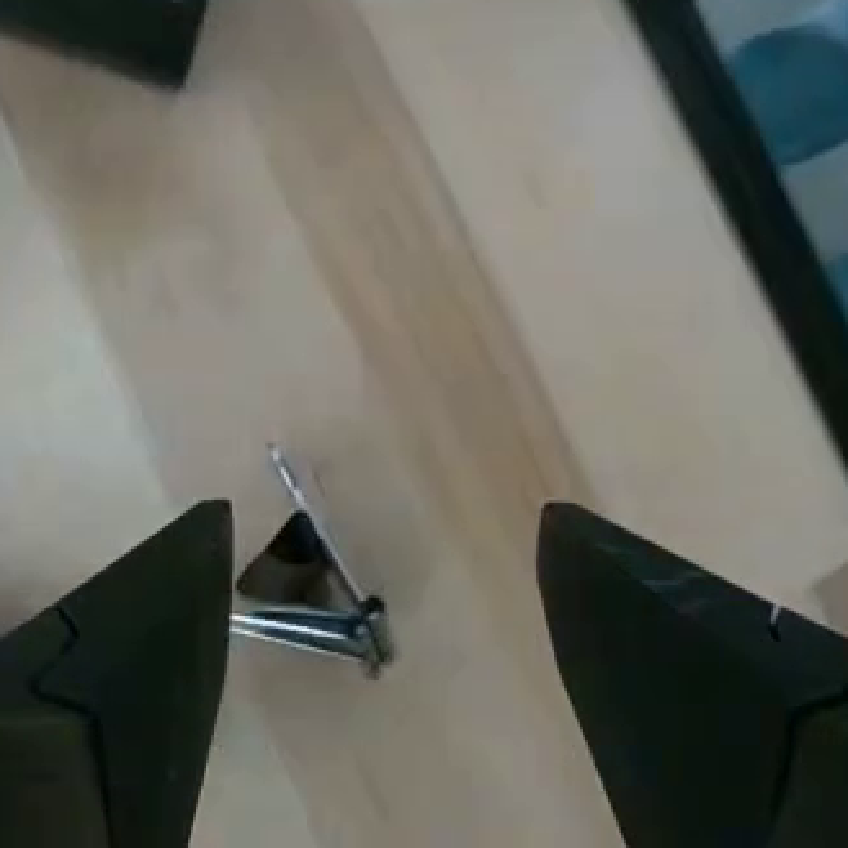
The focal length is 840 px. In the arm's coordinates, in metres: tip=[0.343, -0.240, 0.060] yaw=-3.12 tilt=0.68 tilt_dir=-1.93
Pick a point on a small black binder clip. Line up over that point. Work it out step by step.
Small black binder clip: at (308, 596)
Going straight down, the gripper lands at: (306, 560)
Gap right in the picture ≈ 0.001 m
Gap up in the picture ≈ -0.006 m
Picture right, in the arm's axes = (cos(yaw), sin(yaw)) = (cos(-3.12), sin(-3.12)) = (-1.000, -0.022)
Picture up, in the arm's axes = (-sin(yaw), cos(yaw)) = (0.022, -1.000)
Move = gap right × picture right + gap up × picture up = 0.001 × (-1.000, -0.022) + (-0.006) × (0.022, -1.000) = (-0.001, 0.006) m
New position = tip + move = (0.343, -0.240) + (-0.001, 0.006) = (0.342, -0.234) m
Length of the move = √((-0.001)² + 0.006²) = 0.006 m
Lined up before moving (within 0.02 m)? 0.006 < 0.02, so yes
